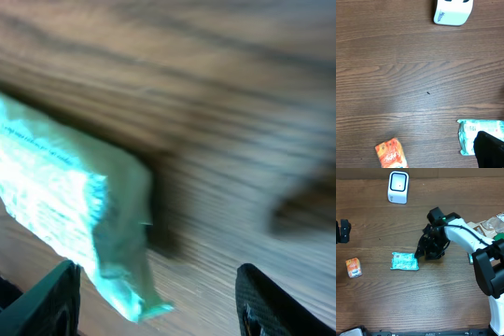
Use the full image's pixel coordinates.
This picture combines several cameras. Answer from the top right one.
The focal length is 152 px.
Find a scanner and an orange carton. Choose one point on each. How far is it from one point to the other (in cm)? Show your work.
Scanner: pixel (451, 11), depth ≈ 38.4 cm
Orange carton: pixel (390, 153), depth ≈ 32.0 cm
Offset in the image plane ≈ 36.4 cm
Depth offset = 38.4 - 32.0 = 6.4 cm
Straight-line distance = sqrt(offset in the image plane^2 + depth offset^2) = sqrt(36.4^2 + 6.4^2) = 37.0 cm
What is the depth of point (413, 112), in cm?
37.0
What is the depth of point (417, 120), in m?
0.365
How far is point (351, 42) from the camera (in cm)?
41.0
